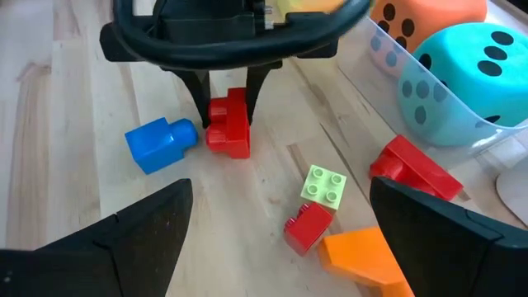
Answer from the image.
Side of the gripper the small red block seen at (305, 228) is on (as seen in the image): right
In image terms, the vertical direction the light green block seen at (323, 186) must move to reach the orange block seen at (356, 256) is down.
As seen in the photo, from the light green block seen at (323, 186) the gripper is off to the left.
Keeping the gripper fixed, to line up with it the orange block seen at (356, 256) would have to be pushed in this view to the left.
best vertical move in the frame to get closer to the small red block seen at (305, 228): down
